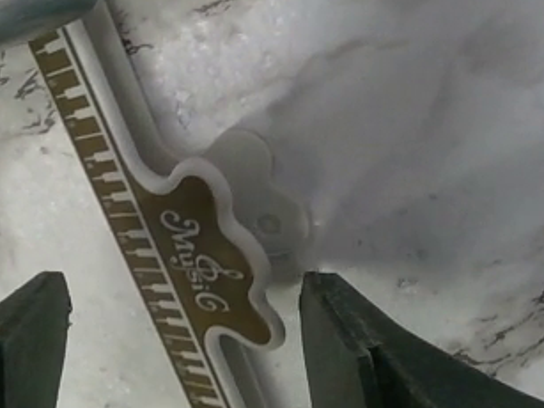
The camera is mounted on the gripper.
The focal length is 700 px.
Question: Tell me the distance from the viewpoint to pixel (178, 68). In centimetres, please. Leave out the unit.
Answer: 15.1

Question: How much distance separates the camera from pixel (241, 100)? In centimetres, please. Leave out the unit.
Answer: 15.1

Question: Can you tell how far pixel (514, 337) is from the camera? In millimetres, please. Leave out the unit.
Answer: 158

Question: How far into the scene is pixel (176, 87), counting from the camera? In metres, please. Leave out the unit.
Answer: 0.153

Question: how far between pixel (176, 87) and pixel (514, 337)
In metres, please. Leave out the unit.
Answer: 0.093

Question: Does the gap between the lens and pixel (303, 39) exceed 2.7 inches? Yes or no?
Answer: yes

